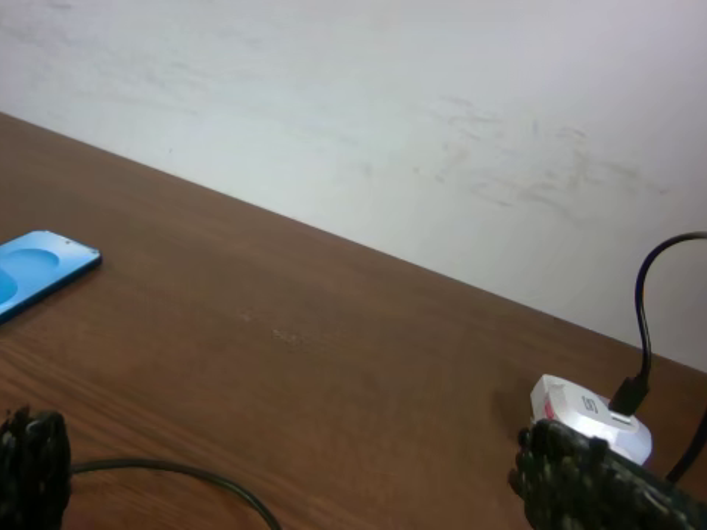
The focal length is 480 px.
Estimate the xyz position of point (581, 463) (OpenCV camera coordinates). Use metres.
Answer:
(0.037, 0.032, 0.082)

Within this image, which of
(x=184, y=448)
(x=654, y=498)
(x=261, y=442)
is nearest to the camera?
(x=654, y=498)

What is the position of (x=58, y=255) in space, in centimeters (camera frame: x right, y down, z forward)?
(-25.9, -0.8, 39.3)

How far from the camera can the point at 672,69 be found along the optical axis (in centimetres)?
49.8

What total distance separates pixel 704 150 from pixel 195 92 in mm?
576

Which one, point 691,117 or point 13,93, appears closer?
point 691,117

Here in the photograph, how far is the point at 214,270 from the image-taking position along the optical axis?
0.470m

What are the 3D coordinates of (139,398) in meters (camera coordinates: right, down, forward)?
(-0.142, 0.089, 0.304)

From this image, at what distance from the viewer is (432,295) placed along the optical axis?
577 millimetres

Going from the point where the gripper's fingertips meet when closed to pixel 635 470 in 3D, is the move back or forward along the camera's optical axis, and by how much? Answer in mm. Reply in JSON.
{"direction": "back", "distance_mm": 19}

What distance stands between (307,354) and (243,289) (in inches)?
3.98

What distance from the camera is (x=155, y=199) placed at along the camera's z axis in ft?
1.869

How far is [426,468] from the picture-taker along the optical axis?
338 millimetres

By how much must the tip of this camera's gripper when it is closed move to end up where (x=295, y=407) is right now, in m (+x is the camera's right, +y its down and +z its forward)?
(-0.032, 0.069, 0.251)

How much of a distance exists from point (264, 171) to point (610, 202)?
16.18 inches

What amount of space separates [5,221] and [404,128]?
1.432 ft

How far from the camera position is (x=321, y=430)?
335 millimetres

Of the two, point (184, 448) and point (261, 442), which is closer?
point (184, 448)

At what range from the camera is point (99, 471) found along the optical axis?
25.2 centimetres

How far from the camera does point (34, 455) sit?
3.02 inches

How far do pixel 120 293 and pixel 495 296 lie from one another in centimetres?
44.8

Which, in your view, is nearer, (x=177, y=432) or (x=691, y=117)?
(x=177, y=432)

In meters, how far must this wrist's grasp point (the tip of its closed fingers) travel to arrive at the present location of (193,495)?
0.207

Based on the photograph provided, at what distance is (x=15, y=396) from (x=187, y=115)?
44.2 cm

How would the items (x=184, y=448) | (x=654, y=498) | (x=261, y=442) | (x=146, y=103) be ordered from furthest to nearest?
(x=146, y=103) > (x=261, y=442) > (x=184, y=448) > (x=654, y=498)

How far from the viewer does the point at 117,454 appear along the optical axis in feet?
0.867

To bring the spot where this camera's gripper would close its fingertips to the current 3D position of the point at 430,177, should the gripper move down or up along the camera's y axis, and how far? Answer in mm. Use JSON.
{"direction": "up", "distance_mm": 140}
